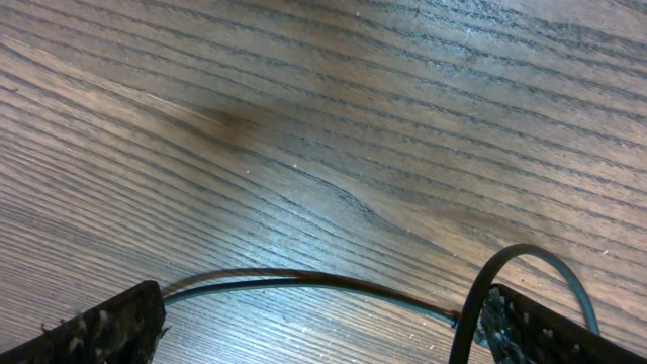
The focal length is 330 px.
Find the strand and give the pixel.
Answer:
[304,278]

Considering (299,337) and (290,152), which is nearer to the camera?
(290,152)

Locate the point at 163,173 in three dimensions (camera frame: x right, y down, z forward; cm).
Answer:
(-6.7, -0.4, 13.6)

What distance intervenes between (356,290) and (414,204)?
51mm

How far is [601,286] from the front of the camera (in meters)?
0.145

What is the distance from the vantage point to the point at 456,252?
0.467ft

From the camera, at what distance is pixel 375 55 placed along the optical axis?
0.114 m

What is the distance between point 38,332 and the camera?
0.177 meters

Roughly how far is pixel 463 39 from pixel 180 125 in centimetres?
10.8

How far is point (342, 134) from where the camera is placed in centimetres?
12.5

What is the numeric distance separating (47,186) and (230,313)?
100 millimetres

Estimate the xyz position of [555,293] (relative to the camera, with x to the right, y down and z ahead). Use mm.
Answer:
(105, 51, 148)

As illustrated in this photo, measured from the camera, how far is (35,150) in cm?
13.5

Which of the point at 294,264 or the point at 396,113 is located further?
the point at 294,264

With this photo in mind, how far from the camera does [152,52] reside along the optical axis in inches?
4.61

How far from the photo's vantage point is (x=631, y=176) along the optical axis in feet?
0.410

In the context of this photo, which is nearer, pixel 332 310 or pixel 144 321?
pixel 144 321

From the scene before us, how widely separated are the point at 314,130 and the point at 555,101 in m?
0.087
